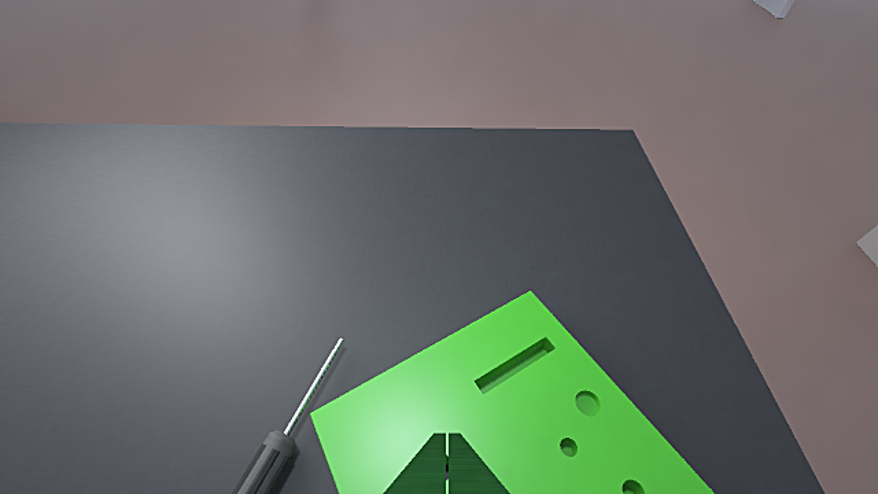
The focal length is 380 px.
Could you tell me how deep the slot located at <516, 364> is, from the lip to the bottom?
approximately 1.5 cm
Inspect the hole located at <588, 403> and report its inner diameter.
approximately 1.6 cm
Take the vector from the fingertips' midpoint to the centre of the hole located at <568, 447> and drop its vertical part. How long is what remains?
approximately 7.6 cm
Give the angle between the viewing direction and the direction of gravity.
approximately 40°
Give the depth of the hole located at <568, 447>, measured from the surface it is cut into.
approximately 1.2 cm
